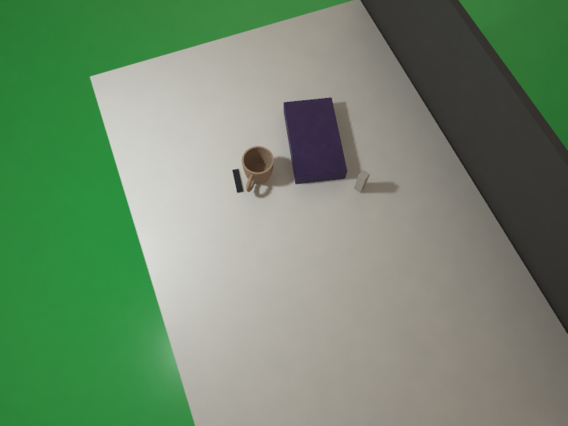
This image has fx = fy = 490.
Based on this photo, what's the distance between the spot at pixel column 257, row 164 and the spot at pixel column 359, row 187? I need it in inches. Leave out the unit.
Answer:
10.2
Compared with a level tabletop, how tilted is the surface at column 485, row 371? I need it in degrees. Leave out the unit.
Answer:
0
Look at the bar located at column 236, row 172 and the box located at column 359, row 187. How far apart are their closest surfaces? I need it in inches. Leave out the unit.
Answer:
10.7
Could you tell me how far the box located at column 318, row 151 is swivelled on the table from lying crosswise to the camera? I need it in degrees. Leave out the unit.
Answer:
82
